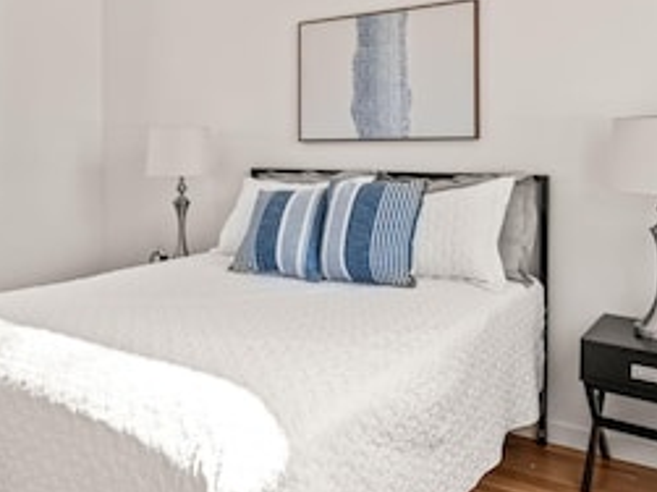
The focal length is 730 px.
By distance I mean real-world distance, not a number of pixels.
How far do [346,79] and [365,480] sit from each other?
84.5 inches

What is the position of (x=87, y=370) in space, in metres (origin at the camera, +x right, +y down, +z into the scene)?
(-0.54, 0.27, 1.59)

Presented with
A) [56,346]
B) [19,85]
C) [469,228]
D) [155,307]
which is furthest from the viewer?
[19,85]

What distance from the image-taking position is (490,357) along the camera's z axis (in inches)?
92.6

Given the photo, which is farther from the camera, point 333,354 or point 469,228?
point 469,228

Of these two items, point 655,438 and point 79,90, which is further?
point 79,90

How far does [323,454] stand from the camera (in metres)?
1.40

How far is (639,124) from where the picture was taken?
2.37m

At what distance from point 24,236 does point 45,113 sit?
27.2 inches

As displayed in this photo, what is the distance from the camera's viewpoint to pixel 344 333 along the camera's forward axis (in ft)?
6.52

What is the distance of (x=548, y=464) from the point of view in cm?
285

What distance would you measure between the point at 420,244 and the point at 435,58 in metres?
0.86

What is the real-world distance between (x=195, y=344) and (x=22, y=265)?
2.42m

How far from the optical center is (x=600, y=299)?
2.89m

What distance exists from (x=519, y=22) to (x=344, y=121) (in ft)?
2.87

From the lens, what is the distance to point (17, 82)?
3648 millimetres

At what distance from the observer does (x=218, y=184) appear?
379 centimetres

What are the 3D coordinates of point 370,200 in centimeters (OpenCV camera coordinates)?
(14, -18, 276)

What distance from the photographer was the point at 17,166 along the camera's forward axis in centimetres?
371

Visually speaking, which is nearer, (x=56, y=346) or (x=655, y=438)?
(x=56, y=346)

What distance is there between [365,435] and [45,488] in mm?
675

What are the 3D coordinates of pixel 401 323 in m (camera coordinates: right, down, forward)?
(0.19, 0.20, 2.12)

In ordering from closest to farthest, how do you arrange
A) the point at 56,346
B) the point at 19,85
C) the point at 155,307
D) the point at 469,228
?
the point at 56,346 → the point at 155,307 → the point at 469,228 → the point at 19,85
